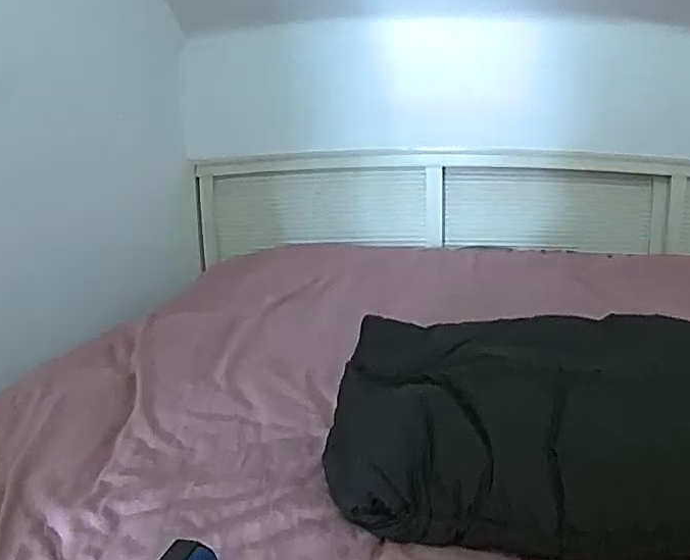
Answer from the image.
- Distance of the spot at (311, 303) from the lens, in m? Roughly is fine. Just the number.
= 1.27
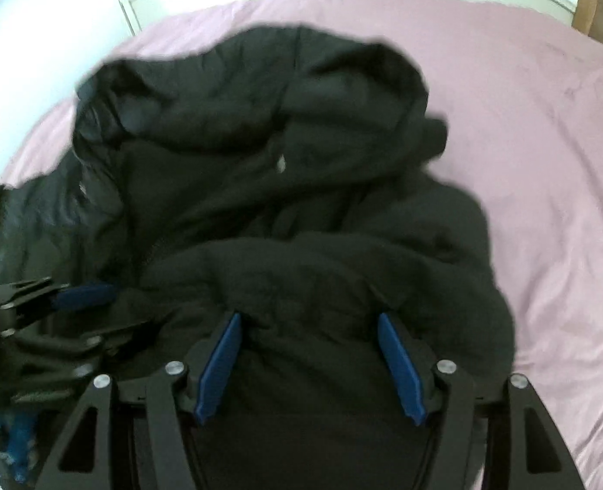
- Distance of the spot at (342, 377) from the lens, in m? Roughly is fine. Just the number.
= 0.10
